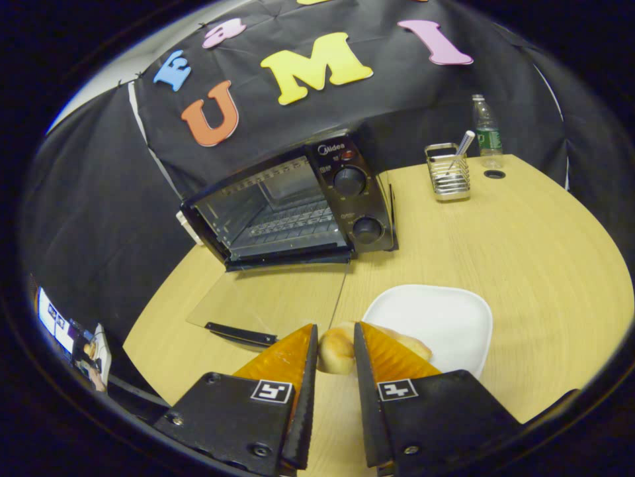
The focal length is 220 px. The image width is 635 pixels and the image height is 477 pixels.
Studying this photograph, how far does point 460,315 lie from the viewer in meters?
0.17

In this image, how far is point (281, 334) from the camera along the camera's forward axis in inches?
9.73

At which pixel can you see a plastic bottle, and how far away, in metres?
[487,129], 0.307 metres

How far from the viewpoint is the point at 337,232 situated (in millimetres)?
314

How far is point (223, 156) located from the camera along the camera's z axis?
791 millimetres

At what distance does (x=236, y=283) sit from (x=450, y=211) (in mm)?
428

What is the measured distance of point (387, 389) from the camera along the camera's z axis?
0.187ft

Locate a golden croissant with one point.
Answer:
[332, 351]

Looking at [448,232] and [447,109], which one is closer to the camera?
[448,232]

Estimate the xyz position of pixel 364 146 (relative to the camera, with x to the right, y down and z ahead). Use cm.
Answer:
(5.2, -11.9, 21.8)

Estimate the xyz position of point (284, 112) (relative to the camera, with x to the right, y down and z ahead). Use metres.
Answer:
(-0.127, -0.508, 0.635)

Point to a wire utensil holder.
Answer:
(450, 175)

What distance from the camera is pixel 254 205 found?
1.521ft

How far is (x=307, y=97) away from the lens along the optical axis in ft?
1.91

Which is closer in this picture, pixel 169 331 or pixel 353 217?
pixel 353 217

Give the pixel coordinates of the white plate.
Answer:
(438, 318)

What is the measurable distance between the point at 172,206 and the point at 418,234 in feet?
3.69

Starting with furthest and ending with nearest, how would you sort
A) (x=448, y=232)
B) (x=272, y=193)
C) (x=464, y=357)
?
(x=272, y=193) > (x=448, y=232) > (x=464, y=357)

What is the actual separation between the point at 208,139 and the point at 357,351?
100.1 cm

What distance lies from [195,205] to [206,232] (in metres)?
0.06

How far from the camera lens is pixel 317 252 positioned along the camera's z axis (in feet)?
1.05

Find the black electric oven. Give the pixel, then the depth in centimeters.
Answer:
(299,206), 47.1 centimeters
